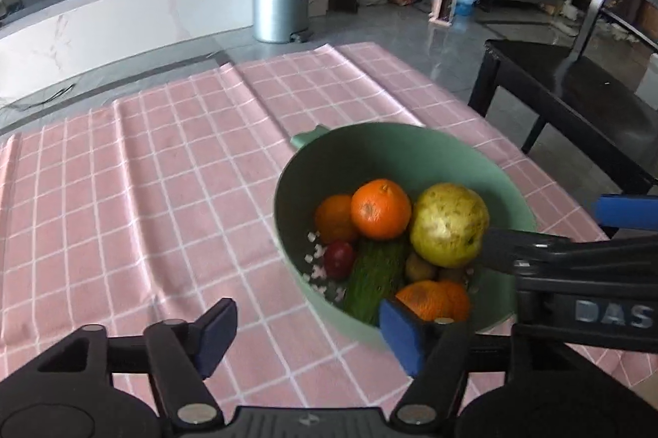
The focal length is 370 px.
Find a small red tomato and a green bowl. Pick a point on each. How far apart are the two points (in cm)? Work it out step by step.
Small red tomato: at (338, 258), depth ≈ 29.1 cm
Green bowl: at (338, 160), depth ≈ 31.5 cm
Offset in the image plane ≈ 8.0 cm
Depth offset = 31.5 − 29.1 = 2.4 cm
Straight-line distance = √(offset in the image plane² + depth offset²) = √(8.0² + 2.4²) = 8.4 cm
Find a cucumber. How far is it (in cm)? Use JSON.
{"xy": [377, 274], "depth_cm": 26.1}
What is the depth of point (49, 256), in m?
0.30
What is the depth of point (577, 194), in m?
0.98
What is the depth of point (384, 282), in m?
0.26
